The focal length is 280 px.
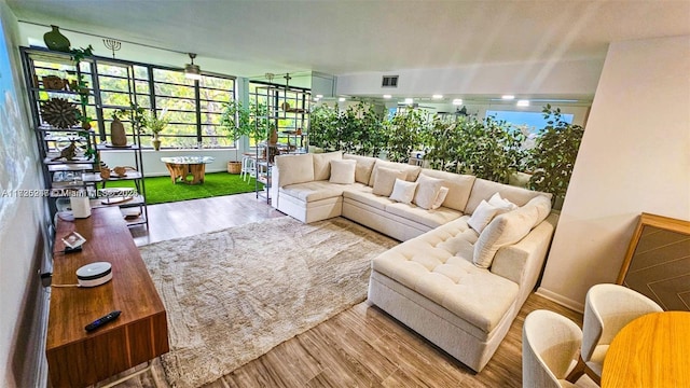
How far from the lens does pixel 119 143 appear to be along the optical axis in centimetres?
338

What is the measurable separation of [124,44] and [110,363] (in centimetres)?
496

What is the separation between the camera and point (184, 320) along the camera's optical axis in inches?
88.0

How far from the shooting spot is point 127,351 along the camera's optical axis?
4.82 ft

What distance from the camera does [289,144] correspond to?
5.69 m

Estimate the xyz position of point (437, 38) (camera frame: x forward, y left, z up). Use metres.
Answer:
(2.88, -0.93, 1.58)

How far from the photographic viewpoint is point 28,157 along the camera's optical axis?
7.77 feet

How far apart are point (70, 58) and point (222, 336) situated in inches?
128

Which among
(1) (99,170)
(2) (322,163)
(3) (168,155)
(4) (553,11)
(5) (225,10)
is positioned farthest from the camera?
(3) (168,155)

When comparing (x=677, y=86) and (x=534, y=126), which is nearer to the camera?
(x=677, y=86)

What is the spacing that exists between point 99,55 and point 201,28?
422cm

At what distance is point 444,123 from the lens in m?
4.31

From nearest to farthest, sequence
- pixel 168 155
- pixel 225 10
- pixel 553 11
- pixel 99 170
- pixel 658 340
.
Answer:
1. pixel 658 340
2. pixel 553 11
3. pixel 225 10
4. pixel 99 170
5. pixel 168 155

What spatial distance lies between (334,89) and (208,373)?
214 inches

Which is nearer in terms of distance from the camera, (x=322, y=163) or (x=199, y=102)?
(x=322, y=163)

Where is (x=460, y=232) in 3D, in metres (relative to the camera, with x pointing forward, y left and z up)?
(3.15, -1.28, -0.42)

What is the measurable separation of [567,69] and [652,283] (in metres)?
2.38

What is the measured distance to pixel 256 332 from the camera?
2.17 m

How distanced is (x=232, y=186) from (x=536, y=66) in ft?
18.4

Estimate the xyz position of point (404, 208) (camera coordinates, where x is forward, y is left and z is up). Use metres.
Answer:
(3.89, -0.82, -0.20)

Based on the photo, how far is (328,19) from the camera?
259cm

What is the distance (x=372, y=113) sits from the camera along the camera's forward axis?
562 cm

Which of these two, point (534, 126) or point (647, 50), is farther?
point (534, 126)
